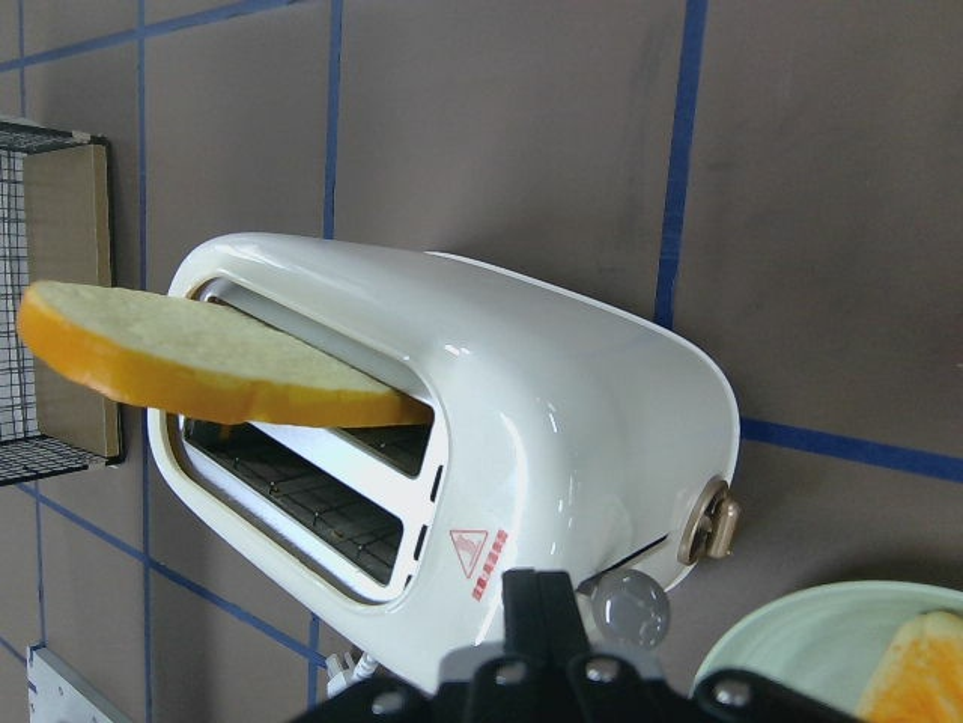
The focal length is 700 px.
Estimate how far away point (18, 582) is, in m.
0.87
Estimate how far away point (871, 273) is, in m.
0.29
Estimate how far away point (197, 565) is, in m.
0.62
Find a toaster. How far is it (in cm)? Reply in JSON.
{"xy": [577, 448], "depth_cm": 20.1}
